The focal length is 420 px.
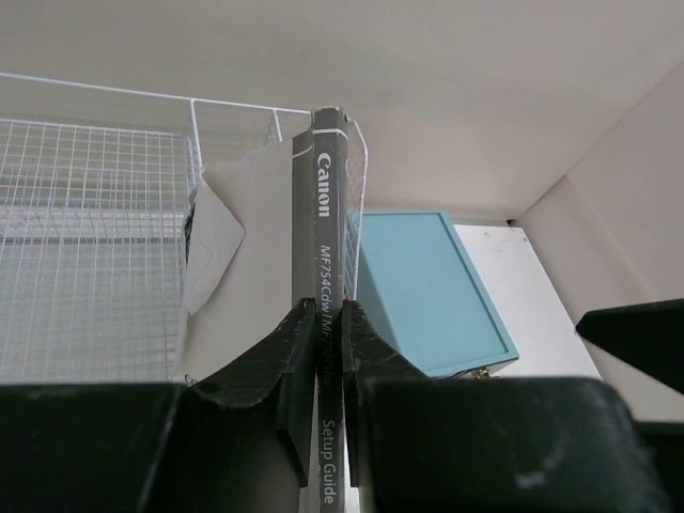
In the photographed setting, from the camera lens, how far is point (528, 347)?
2.381 ft

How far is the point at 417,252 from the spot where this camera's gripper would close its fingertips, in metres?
0.416

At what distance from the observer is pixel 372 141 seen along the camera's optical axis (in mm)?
635

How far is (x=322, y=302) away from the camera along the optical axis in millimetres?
131

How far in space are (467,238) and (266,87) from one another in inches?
19.40

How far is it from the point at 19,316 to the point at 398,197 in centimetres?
58.6

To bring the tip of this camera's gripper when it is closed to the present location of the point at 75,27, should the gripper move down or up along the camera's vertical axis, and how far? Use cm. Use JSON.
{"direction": "up", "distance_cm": 24.9}

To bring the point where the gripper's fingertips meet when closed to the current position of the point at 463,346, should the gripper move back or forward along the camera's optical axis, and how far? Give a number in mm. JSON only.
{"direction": "forward", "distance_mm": 343}

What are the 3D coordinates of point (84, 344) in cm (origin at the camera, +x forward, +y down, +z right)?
(49.2, 9.8, -30.9)

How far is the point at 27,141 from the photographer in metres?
0.467

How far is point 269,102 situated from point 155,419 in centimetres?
55.4

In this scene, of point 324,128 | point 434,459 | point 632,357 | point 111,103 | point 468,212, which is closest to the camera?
point 434,459

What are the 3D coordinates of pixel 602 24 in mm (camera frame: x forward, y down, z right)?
(546, -314, 339)

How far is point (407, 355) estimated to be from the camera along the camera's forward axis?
452mm

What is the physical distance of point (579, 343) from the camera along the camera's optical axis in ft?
2.541

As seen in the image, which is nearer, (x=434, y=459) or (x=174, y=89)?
(x=434, y=459)

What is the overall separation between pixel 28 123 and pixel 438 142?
0.539 m

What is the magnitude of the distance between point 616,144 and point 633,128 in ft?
0.117

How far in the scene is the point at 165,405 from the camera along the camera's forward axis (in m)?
0.033

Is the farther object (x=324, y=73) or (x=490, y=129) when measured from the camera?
(x=490, y=129)

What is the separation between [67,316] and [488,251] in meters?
0.709

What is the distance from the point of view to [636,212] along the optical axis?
27.68 inches

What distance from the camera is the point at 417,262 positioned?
1.781 ft

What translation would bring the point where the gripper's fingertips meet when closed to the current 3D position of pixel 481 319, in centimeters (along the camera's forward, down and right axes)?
(37.7, 5.5, 17.8)

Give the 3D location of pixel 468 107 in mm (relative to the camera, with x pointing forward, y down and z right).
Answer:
(618, -230, 184)

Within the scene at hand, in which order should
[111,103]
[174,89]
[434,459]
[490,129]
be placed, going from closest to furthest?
[434,459] < [111,103] < [174,89] < [490,129]

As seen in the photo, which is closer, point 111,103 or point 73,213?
point 111,103
